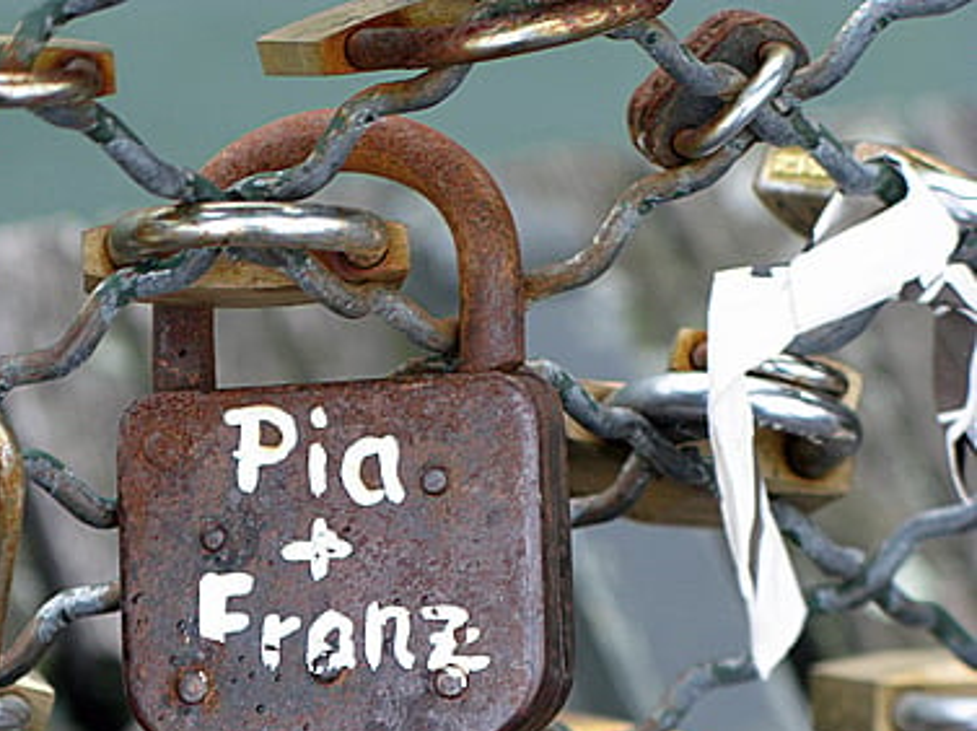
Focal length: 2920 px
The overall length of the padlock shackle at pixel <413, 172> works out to 5.1 cm.
